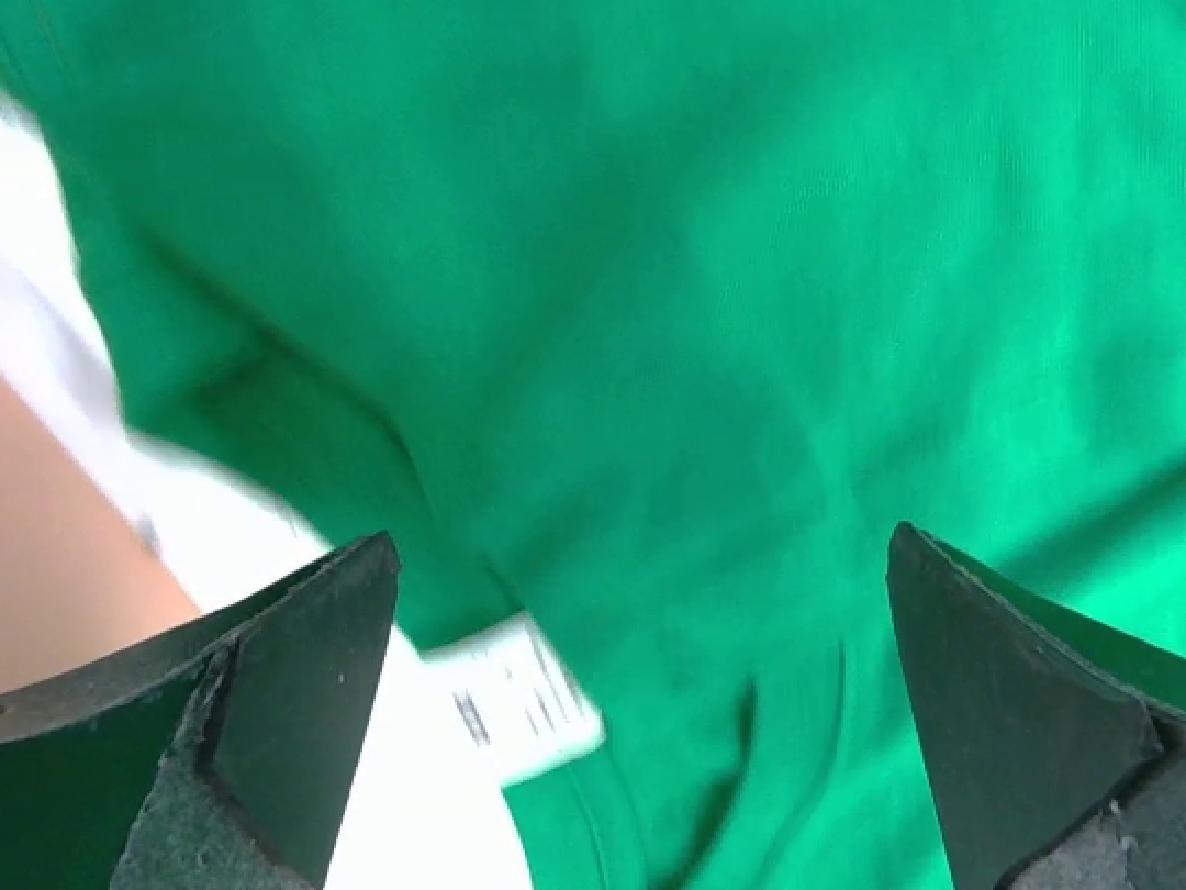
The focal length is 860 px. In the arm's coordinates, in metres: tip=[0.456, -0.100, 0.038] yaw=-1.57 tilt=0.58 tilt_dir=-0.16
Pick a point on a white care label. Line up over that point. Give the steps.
White care label: at (515, 706)
Going straight down, the gripper lands at: (629, 517)
Error right in the image ≈ -0.025 m
Error up in the image ≈ -0.046 m
Image right, in the arm's axes = (cos(yaw), sin(yaw)) = (cos(-1.57), sin(-1.57)) = (0.001, -1.000)
Image up, in the arm's axes = (-sin(yaw), cos(yaw)) = (1.000, 0.001)
Move = error right × image right + error up × image up = -0.025 × (0.001, -1.000) + (-0.046) × (1.000, 0.001) = (-0.046, 0.025) m
Goal = tip + move = (0.456, -0.100) + (-0.046, 0.025) = (0.410, -0.075) m
Length of the move = √((-0.046)² + 0.025²) = 0.052 m
Lined up before the move (within 0.02 m)? 0.052 ≥ 0.02, so no
